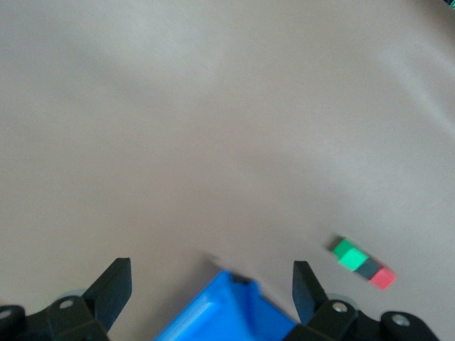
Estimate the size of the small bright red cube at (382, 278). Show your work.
Physical size ≈ 3.6 cm
Opposite edges: (376, 285), (391, 270)
Size in pixels = sqrt((391 - 376)^2 + (285 - 270)^2) = 21 px
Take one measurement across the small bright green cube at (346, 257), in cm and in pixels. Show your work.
Physical size ≈ 3.8 cm
Opposite edges: (342, 264), (356, 246)
Size in pixels = sqrt((356 - 342)^2 + (264 - 246)^2) = 23 px
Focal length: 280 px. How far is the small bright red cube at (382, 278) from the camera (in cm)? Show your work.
Distance = focal length * physical size / size in pixels = 280 * 3.6 / 21 = 48.0 cm
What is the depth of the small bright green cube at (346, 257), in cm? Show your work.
Distance = focal length * physical size / size in pixels = 280 * 3.8 / 23 = 46.3 cm
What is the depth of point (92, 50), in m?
0.434
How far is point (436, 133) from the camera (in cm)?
42.8
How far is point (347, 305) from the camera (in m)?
0.105
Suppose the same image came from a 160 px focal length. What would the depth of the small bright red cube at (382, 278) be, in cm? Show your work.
Distance = focal length * physical size / size in pixels = 160 * 3.6 / 21 = 27.4 cm
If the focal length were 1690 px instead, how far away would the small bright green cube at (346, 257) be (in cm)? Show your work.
Distance = focal length * physical size / size in pixels = 1690 * 3.8 / 23 = 279.2 cm
